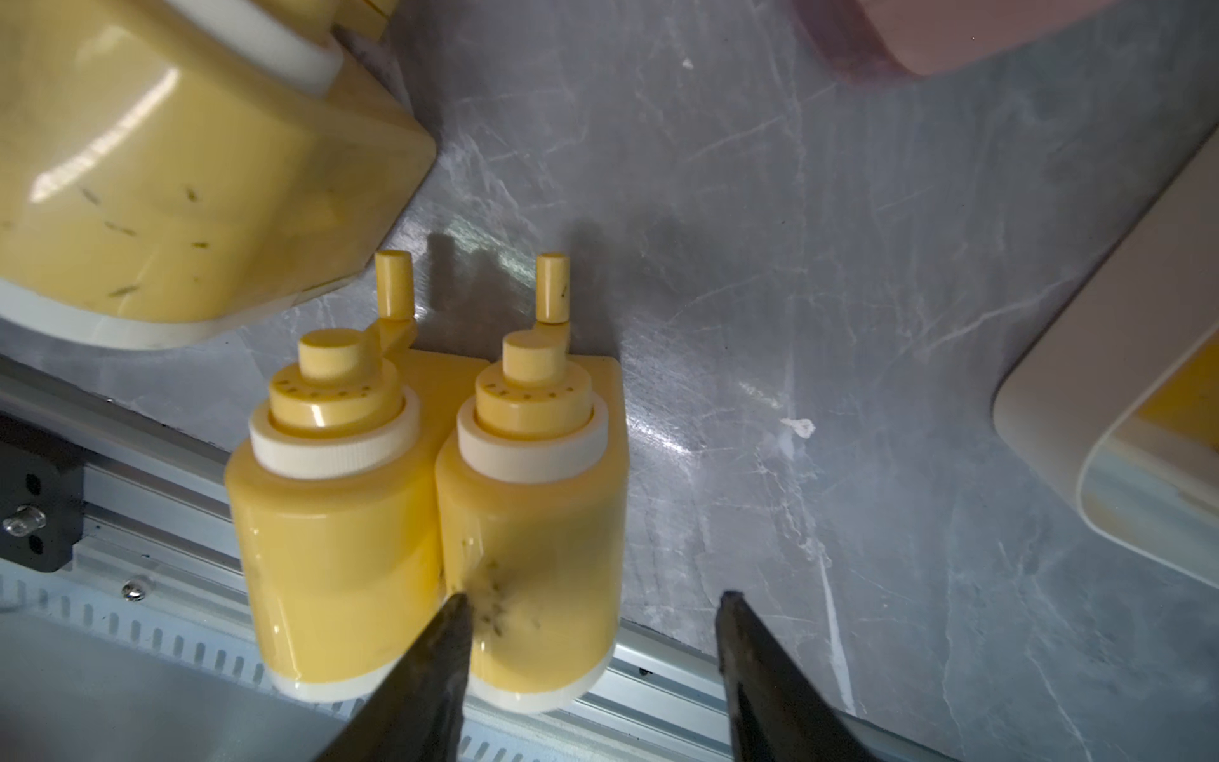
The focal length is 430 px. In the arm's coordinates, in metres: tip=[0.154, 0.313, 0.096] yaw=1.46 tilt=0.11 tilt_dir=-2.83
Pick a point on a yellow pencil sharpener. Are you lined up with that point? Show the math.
Yellow pencil sharpener: at (534, 515)
Going straight down, the gripper lands at: (599, 605)
Error right in the picture ≈ -0.013 m
Error up in the picture ≈ 0.026 m
Picture right, in the arm's axes = (cos(yaw), sin(yaw)) = (cos(1.46), sin(1.46)) = (0.111, 0.994)
Picture up, in the arm's axes = (-sin(yaw), cos(yaw)) = (-0.994, 0.111)
Move = error right * picture right + error up * picture up = -0.013 * (0.111, 0.994) + 0.026 * (-0.994, 0.111) = (-0.027, -0.010) m
Target = tip + move = (0.154, 0.313) + (-0.027, -0.010) = (0.127, 0.303) m
Length of the move = sqrt((-0.027)^2 + (-0.010)^2) = 0.029 m
Lined up (within 0.02 m)? 0.029 >= 0.02, so no
